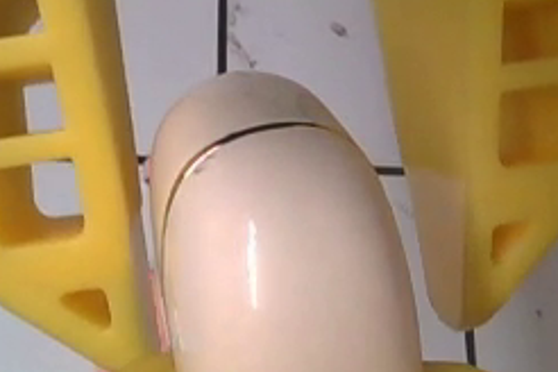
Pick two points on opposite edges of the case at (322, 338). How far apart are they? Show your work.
True size ≈ 2.2 cm
Endpoints: (176, 367), (416, 321)
Size in pixels = √((416 - 176)² + (367 - 321)²) = 244 px
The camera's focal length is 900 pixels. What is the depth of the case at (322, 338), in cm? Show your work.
Depth = focal length × true size / size in pixels = 900 × 2.2 / 244 = 8.1 cm
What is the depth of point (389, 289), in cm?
8.0
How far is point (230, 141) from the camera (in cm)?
8.3
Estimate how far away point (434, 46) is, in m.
0.110
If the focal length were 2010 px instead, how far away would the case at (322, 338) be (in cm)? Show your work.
Depth = focal length × true size / size in pixels = 2010 × 2.2 / 244 = 18.1 cm
